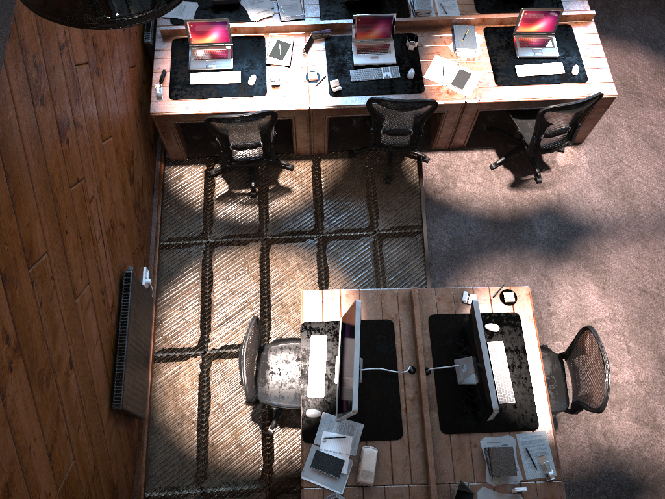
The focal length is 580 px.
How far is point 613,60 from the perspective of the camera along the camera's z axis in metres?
6.22

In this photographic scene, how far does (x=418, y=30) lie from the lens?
211 inches

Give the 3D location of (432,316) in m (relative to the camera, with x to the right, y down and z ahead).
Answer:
(0.74, 0.50, 4.25)

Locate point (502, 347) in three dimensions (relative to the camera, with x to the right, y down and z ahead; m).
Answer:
(1.23, 0.71, 4.16)

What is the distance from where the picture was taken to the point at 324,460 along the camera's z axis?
382cm

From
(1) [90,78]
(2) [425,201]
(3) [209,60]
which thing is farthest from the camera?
(2) [425,201]

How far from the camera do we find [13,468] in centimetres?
263

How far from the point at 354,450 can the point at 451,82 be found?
322 centimetres

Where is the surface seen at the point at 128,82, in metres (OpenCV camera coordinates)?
(-1.67, -1.37, 4.71)

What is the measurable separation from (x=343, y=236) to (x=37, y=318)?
2916 mm

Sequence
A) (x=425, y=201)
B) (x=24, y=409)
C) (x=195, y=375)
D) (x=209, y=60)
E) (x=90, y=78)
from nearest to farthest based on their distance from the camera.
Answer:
(x=24, y=409)
(x=90, y=78)
(x=195, y=375)
(x=209, y=60)
(x=425, y=201)

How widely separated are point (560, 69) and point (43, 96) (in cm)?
424

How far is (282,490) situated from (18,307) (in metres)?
2.58

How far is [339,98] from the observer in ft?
16.5

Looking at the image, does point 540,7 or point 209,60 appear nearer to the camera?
point 209,60

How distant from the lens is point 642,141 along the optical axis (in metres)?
5.81

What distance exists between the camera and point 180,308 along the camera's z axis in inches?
197

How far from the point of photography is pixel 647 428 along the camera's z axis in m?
4.68

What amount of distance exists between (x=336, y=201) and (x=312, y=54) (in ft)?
4.42

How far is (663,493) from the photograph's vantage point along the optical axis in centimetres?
449

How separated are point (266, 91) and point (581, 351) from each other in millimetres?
3296

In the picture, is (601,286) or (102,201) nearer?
(102,201)

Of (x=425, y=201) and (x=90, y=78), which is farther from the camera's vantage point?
(x=425, y=201)
